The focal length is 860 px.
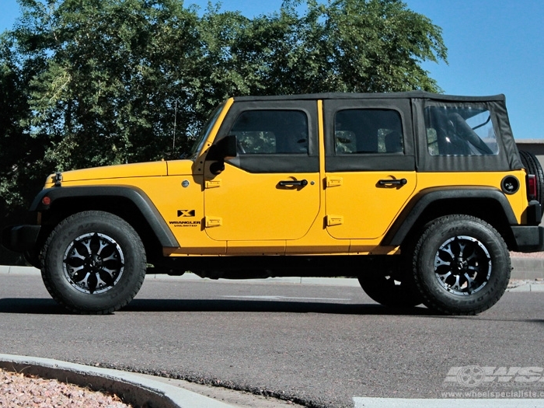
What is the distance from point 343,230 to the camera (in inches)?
325

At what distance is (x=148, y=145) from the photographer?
25.2 meters

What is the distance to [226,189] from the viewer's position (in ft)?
26.8

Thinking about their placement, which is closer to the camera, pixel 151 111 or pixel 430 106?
pixel 430 106

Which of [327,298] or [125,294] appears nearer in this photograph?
[125,294]

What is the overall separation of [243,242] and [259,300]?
2.70m

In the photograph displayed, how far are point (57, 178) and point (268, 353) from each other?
127 inches

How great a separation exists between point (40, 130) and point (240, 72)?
6.24 m

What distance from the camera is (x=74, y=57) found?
25.3 m

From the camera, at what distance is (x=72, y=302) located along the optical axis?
7.98 meters

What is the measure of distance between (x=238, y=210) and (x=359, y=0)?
18565 mm

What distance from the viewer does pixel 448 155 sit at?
8.36m

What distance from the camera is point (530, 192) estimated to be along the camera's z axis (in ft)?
27.4

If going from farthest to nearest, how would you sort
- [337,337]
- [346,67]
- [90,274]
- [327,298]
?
[346,67] > [327,298] > [90,274] > [337,337]

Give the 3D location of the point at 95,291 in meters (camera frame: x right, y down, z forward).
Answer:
(-1.65, 0.82, 8.04)

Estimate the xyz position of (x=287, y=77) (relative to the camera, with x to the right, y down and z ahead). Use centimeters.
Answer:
(44, -367, 2494)

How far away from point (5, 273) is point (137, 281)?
855cm

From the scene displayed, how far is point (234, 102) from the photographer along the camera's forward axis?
27.8 ft

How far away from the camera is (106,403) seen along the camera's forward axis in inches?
179

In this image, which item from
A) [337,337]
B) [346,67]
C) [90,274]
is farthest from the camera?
[346,67]

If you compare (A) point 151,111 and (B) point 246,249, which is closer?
(B) point 246,249

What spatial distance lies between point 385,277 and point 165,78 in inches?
652

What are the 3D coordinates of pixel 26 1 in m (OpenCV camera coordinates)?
(-7.36, -6.06, 25.86)
